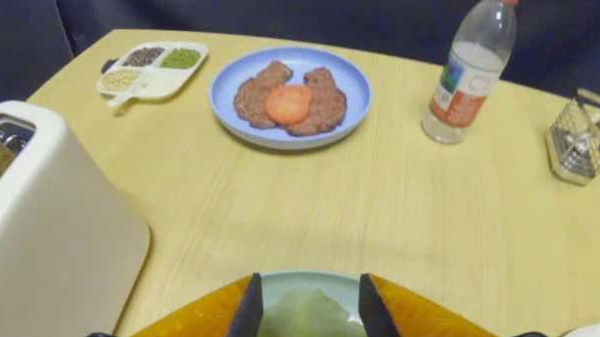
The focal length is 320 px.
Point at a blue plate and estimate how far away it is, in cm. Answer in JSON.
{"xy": [300, 57], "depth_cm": 48.0}
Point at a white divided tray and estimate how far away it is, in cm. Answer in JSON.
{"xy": [154, 84], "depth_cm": 42.1}
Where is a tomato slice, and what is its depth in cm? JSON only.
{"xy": [288, 103], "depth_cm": 38.6}
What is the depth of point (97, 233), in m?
0.18
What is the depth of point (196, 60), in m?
0.47
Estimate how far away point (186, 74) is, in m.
0.44
